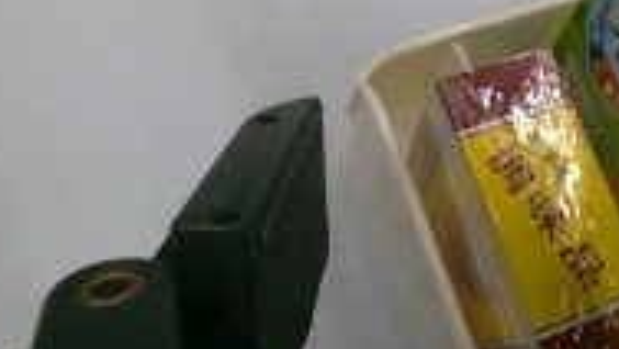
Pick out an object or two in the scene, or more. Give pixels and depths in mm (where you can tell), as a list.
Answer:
- tray wall (390, 199): 193 mm
- box (538, 228)

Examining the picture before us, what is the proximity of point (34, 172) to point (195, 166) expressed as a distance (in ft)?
0.159

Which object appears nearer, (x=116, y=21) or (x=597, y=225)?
(x=597, y=225)

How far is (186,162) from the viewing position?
247 millimetres

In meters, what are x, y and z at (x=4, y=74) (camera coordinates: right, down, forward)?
(-0.098, -0.034, 0.251)

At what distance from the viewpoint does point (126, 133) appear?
249mm

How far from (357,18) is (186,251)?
0.204 metres

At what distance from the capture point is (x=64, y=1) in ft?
0.850

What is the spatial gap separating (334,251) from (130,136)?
0.077 metres

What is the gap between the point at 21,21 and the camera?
0.842 ft

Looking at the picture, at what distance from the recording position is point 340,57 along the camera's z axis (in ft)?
0.854

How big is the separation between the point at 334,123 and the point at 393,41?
0.130ft

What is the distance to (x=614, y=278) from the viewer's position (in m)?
0.139

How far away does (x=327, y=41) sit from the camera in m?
0.262

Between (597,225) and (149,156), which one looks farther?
(149,156)

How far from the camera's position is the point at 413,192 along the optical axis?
0.174 m

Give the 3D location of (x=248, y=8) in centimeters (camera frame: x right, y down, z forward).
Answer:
(-2.1, -6.1, 26.3)
